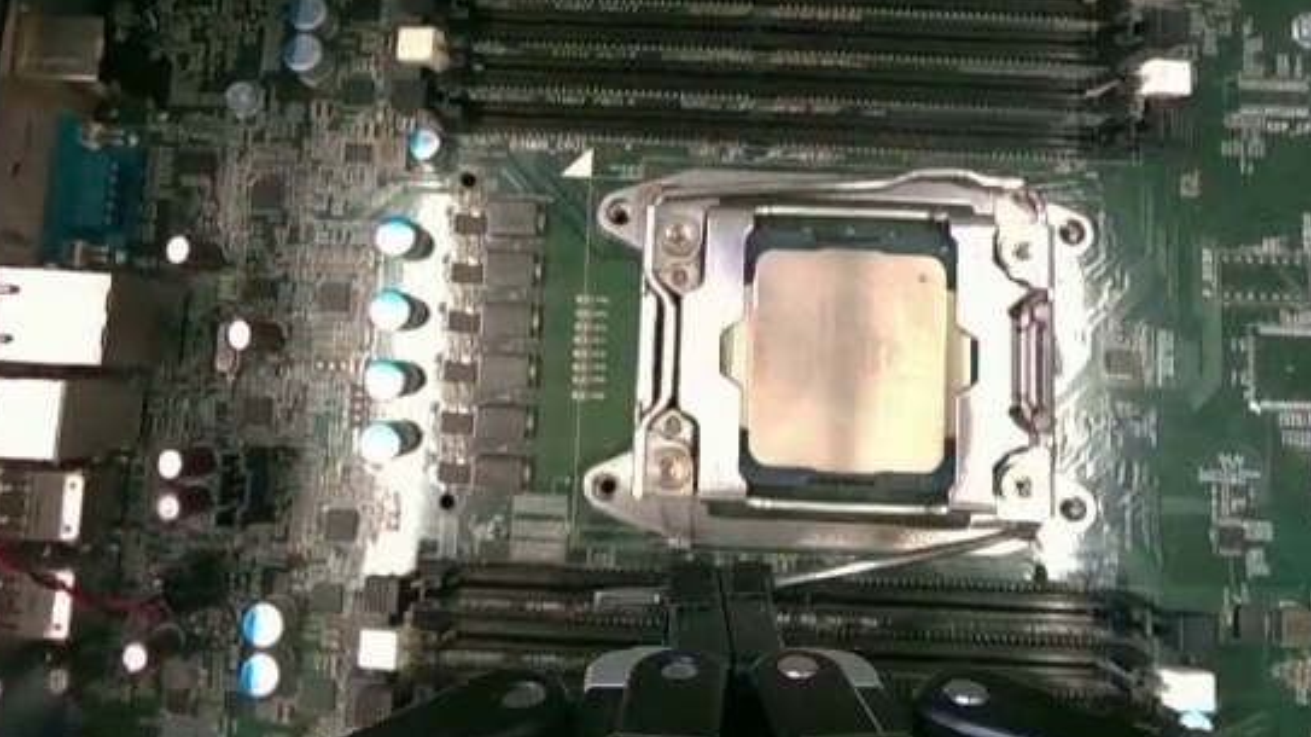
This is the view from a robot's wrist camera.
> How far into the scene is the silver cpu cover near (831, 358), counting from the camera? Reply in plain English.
From the lens, the silver cpu cover near (831, 358) is about 18.9 cm away.
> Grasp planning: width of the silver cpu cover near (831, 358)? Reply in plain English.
The real width of the silver cpu cover near (831, 358) is roughly 8.2 cm.
